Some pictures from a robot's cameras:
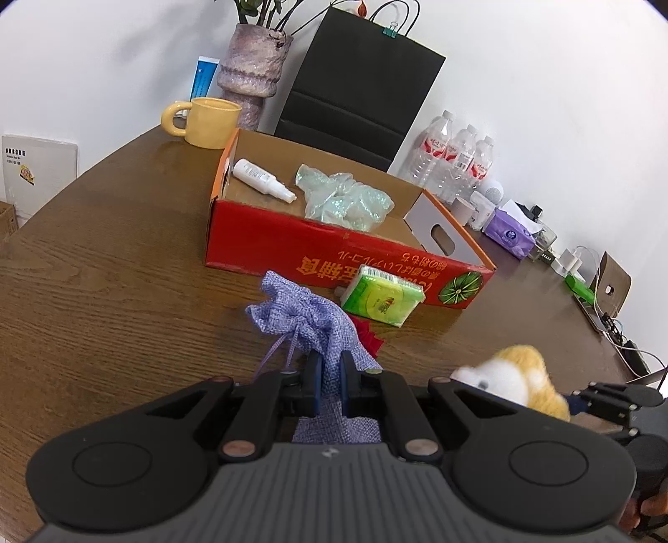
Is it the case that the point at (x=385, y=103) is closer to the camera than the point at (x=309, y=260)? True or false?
False.
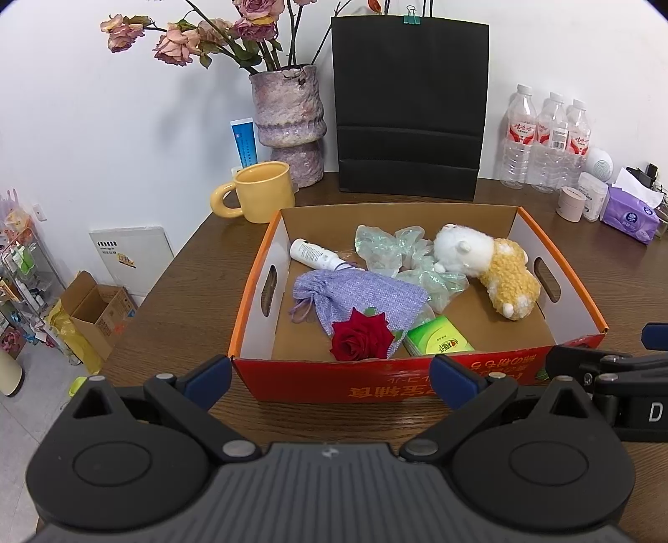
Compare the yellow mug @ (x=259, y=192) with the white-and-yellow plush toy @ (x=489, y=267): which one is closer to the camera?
The white-and-yellow plush toy.
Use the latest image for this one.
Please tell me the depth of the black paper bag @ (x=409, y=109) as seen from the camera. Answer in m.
0.446 m.
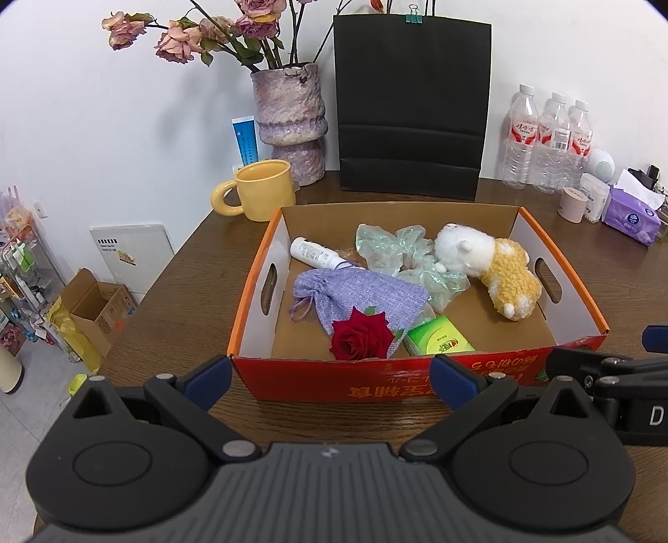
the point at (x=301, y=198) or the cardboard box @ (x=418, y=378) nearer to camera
The cardboard box @ (x=418, y=378).
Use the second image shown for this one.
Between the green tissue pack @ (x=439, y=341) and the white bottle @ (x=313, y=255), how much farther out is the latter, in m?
0.106 m.
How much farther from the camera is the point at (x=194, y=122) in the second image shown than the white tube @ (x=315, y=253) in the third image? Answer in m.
0.258 m.
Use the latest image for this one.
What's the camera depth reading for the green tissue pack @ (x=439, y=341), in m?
0.275 m.
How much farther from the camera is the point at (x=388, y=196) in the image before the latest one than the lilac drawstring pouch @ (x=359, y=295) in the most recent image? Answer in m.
0.248 m.
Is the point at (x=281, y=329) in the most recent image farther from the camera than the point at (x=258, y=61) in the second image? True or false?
False.
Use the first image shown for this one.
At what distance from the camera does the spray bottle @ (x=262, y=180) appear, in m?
0.401 m.
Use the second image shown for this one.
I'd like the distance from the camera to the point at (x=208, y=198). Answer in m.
0.778 m.
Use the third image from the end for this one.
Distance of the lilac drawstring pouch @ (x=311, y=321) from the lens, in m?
0.152 m.
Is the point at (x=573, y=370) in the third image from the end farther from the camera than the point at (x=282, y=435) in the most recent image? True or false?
True.
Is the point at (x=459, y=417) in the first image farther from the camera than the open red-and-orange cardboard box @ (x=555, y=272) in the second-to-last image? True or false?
False.
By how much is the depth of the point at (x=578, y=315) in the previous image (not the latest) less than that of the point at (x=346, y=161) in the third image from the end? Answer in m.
0.214 m.
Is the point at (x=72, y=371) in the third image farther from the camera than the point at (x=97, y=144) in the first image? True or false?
True.
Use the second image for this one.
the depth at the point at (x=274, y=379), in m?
0.234 m.
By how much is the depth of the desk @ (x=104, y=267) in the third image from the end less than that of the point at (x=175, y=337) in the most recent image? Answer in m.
0.113 m.
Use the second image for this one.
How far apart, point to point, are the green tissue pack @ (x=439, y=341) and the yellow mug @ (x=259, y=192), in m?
0.348 m.
